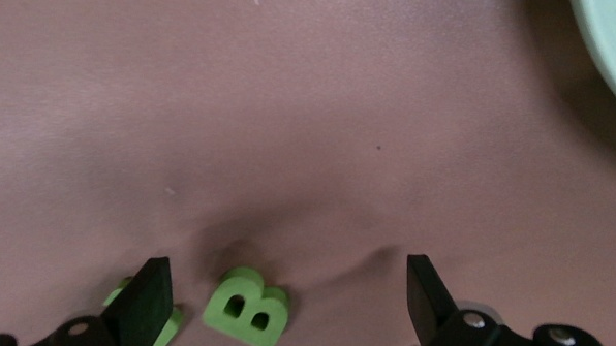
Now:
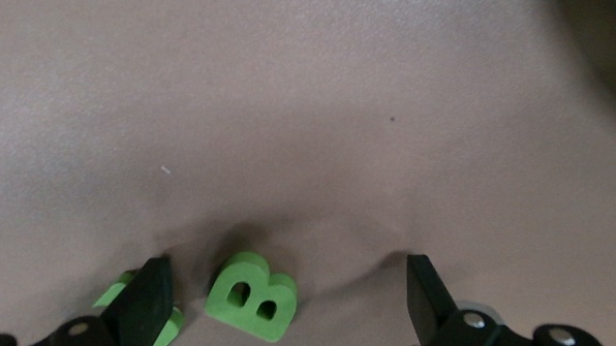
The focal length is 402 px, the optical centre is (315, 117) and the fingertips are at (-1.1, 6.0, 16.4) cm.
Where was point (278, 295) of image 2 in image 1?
[271, 307]
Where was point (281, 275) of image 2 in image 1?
[274, 288]
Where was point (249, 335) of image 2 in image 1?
[244, 343]
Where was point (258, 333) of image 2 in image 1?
[252, 342]
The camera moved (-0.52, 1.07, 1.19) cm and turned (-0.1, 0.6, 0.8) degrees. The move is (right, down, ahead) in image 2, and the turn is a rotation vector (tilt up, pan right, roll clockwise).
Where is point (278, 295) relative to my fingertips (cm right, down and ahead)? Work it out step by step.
Same point in image 1: (271, 307)
Lens distortion: small, but there's too little parallax to triangulate reliably
Depth ≈ 14.3 cm
Right of the camera = (x - centre x) × depth / focal length = (278 - 315) × 14.3 / 402 = -1.3 cm
Down from the camera = (y - centre y) × depth / focal length = (295 - 117) × 14.3 / 402 = 6.3 cm
Offset = (right, down, depth) - fingertips = (-1.3, 6.3, 14.3) - (-1.1, 6.0, 16.4) = (-0.2, 0.3, -2.1) cm
Between the fingers? yes
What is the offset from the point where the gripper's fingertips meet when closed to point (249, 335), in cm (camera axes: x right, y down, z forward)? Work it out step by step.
Same point in image 1: (244, 343)
Lens distortion: small
With the camera's turn undone = (244, 343) rotated by (0.1, -0.6, -0.8) degrees = (243, 343)
Parallax in y = 343 - 335 = 8 px, too small to triangulate
Depth ≈ 15.3 cm
Right of the camera = (x - centre x) × depth / focal length = (249 - 315) × 15.3 / 402 = -2.5 cm
Down from the camera = (y - centre y) × depth / focal length = (335 - 117) × 15.3 / 402 = 8.3 cm
Offset = (right, down, depth) - fingertips = (-2.5, 8.3, 15.3) - (-1.1, 6.0, 16.4) = (-1.4, 2.3, -1.1) cm
Between the fingers? no
